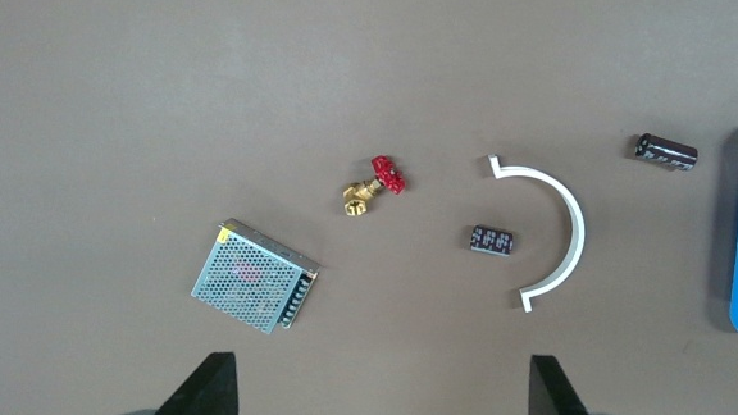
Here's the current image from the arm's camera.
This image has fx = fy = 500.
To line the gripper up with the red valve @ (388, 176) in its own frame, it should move 0.8 inches to the left and 1.9 inches up.
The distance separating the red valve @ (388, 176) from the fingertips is 16.7 inches.
